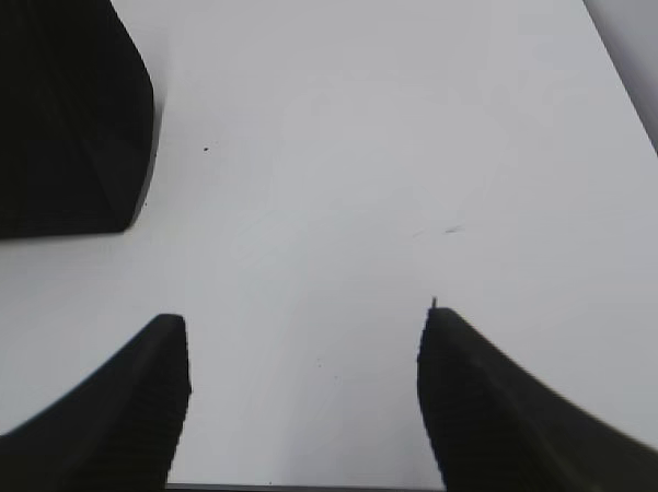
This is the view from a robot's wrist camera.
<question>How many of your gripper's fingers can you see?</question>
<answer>Two.</answer>
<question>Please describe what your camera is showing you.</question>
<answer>I see a mostly bare white surface with a few small dark marks on it. A black object with straight edges is partly in view at the upper left, and my dark gripper reaches in from the bottom.</answer>
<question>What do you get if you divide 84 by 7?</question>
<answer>84 divided by 7 is 12.</answer>
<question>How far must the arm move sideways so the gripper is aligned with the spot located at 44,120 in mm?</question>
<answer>Left: 156 millimeters</answer>
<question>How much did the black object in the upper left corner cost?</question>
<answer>I can't tell from the photo.</answer>
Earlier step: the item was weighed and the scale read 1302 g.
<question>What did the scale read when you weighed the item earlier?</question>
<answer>1302 g.</answer>
